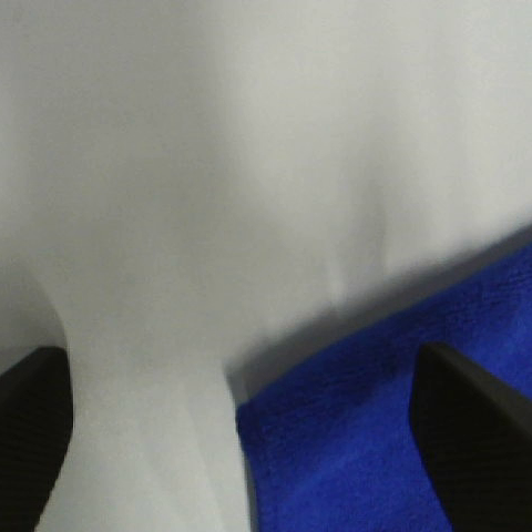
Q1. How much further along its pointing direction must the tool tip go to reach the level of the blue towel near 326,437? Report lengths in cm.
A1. 1.3

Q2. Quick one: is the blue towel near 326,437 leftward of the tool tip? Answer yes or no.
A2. no

